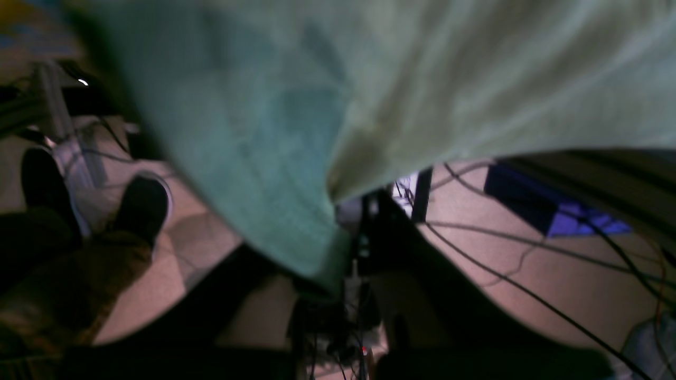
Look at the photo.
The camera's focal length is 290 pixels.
Q: how far is it the surface at (647, 182) to the surface at (161, 281)
Use mm. A rough figure will do.
A: 1063 mm.
Q: What's the depth of the surface at (161, 281) in this frame? Use mm. A rough figure will do.
A: 867 mm.
Q: Depth of the surface at (489, 239) minus depth of the surface at (647, 182)? Use mm. A rough figure will do.
A: 806 mm.
Q: At what distance from the camera does the surface at (106, 176) appear? Use mm. A rough figure will do.
A: 688 mm.
Q: I'd like to know the distance between the surface at (106, 176) and the surface at (580, 285). Use mm. A rough figure will do.
A: 1760 mm.
Q: 500 mm — is the surface at (456, 201) closer than that to the camera? True or false?
A: False.
Q: Looking at this photo, what's the depth of the surface at (613, 302)? Use mm. A rough figure will do.
A: 1313 mm.
